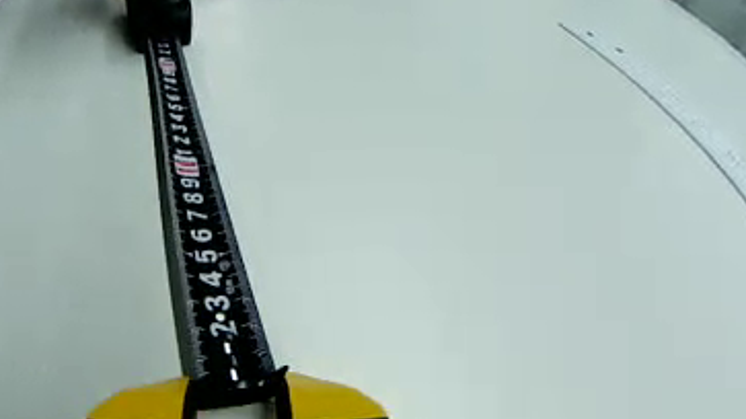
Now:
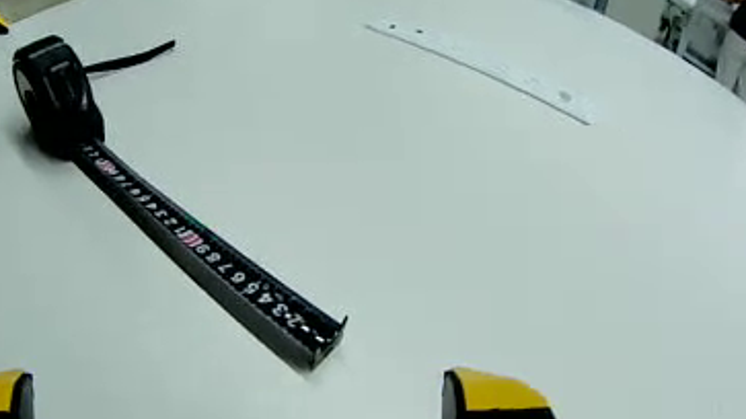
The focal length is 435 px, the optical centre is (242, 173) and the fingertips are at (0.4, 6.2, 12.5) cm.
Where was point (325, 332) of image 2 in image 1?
[249, 365]
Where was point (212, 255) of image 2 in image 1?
[194, 195]
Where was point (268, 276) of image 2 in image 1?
[236, 253]
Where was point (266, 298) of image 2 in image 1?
[212, 279]
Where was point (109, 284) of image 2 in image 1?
[83, 184]
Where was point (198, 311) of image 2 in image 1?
[145, 251]
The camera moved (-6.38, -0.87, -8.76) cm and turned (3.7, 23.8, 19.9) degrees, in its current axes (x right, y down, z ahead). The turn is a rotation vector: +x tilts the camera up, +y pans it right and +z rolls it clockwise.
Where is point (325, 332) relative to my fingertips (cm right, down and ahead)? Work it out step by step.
Match in image 1: (249, 365)
Lens distortion: small
Corrected for the turn = (249, 365) rotated by (-3.7, -23.8, -19.9) degrees = (139, 428)
Disparity in x = 139 - 325 = -186 px
Pixels from centre = 139 - 242 = -103 px
Depth = (focal length * move right - pixels from centre * move ahead) / disparity = (435 * (-6.38) - (-103) * (-8.76)) / (-186) = (-2775.3 - 902.28) / (-186) = -3677.58 / (-186) = 19.8 cm
Right of the camera: about 4.1 cm
Down from the camera: about 7.7 cm
Offset = (right, down, depth) - fingertips = (4.1, 7.7, 19.8) - (0.4, 6.2, 12.5) = (3.7, 1.5, 7.3) cm
Is that point where the fingertips would close? no
